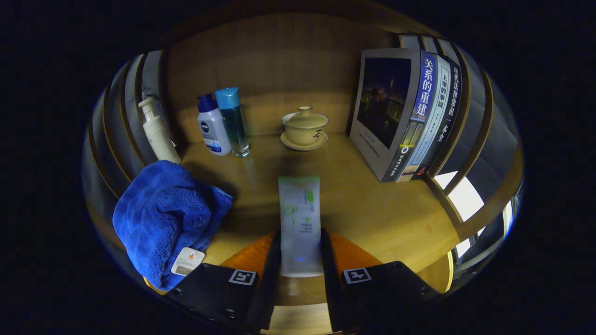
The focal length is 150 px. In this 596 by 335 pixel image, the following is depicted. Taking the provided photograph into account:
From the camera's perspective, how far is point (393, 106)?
16.6cm

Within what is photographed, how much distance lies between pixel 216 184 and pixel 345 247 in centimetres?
22.4

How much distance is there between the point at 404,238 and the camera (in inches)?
6.01

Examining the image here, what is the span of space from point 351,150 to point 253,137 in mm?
233

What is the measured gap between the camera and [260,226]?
176 millimetres

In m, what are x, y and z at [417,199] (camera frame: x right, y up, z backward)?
(0.204, -0.062, -0.201)

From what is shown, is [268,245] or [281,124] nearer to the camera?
[268,245]

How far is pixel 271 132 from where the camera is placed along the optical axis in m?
0.340

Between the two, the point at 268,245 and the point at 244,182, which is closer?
the point at 268,245

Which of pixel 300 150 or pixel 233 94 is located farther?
pixel 300 150

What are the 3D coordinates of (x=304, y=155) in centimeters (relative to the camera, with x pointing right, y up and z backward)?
(0.4, 3.2, -29.4)

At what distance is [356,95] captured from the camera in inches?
11.17

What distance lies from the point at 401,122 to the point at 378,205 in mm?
144

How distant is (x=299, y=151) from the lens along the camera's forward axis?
303 millimetres

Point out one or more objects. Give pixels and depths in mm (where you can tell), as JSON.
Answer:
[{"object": "dark blue cap", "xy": [206, 103], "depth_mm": 197}, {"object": "white pump bottle", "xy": [157, 132]}, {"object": "pale wooden countertop", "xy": [387, 210], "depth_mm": 195}, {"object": "light blue cap", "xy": [228, 98], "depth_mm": 189}, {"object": "crumpled blue plush towel", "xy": [163, 214]}, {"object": "saucer", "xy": [309, 147], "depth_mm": 298}]

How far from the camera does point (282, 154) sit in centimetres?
29.4

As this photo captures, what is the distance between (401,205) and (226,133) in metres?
0.337

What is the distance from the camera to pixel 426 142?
16.4 centimetres
